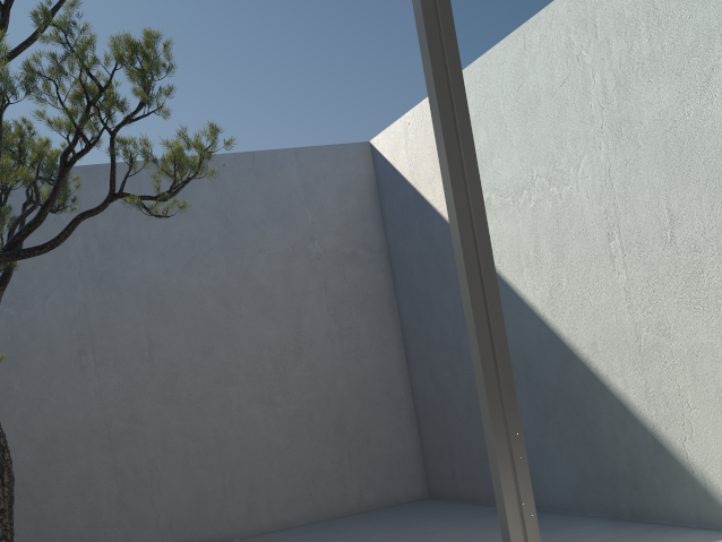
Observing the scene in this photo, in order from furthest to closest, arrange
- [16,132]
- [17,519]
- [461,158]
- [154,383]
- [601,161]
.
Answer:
[154,383] > [17,519] > [16,132] > [601,161] > [461,158]

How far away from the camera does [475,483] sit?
6.81 meters

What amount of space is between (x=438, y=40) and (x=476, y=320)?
0.35m

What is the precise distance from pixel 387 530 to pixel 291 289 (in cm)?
201

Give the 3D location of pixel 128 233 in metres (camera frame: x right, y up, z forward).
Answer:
(-1.62, 0.26, 7.02)

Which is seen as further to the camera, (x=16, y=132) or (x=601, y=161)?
(x=16, y=132)

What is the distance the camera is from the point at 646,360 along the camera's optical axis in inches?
53.1

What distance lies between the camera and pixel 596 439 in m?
1.30

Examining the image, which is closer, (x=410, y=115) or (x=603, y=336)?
(x=603, y=336)

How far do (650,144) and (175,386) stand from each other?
588cm

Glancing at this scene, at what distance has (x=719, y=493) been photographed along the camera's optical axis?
4.46 ft

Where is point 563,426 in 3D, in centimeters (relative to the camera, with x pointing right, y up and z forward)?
(26, -20, 129)

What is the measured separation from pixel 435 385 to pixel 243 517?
167 cm

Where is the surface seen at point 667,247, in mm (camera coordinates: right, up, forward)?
(415, 30, 1390)

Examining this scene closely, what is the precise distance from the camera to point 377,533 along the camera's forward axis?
6.17m

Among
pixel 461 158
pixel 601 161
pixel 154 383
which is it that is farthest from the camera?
pixel 154 383

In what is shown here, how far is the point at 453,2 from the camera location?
1325 mm

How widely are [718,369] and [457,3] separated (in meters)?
0.60

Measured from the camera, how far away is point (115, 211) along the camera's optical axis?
701cm

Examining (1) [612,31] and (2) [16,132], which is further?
(2) [16,132]

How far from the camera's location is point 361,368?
24.6 feet

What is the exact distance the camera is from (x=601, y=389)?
51.9 inches

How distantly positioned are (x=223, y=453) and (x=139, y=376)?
804 millimetres
